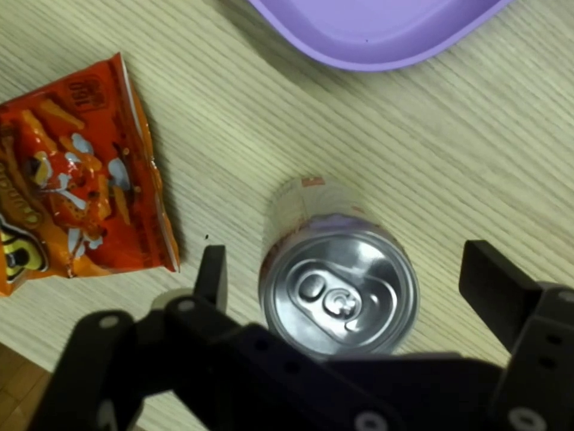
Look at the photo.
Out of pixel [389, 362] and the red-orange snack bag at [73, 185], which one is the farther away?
the red-orange snack bag at [73, 185]
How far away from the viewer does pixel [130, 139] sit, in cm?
21.7 cm
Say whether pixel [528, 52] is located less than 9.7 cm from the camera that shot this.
no
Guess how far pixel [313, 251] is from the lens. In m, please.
0.155 m
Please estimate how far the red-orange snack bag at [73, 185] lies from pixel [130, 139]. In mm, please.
36 mm
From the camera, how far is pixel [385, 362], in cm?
9.9 cm
